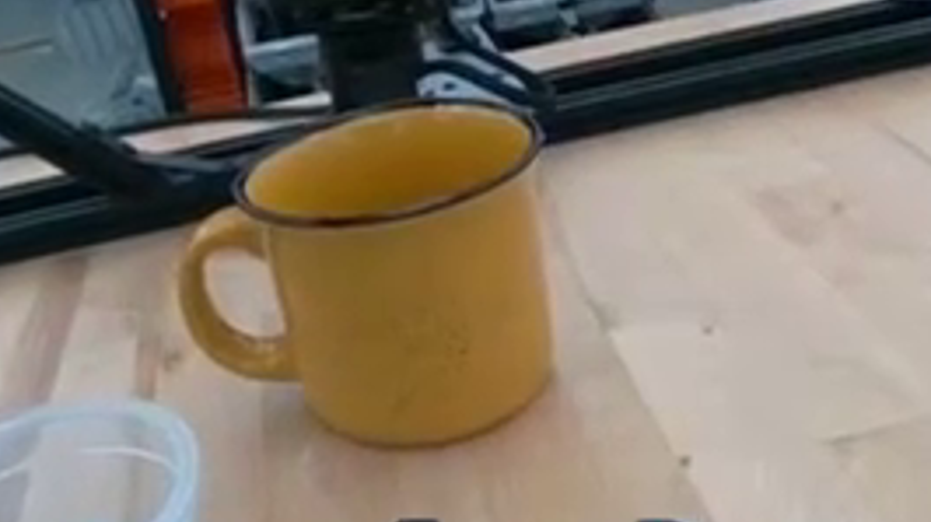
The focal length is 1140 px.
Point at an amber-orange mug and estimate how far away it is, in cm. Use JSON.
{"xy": [390, 257], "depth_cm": 36.5}
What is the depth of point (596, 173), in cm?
59.7
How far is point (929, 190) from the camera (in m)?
0.512
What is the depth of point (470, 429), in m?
0.407
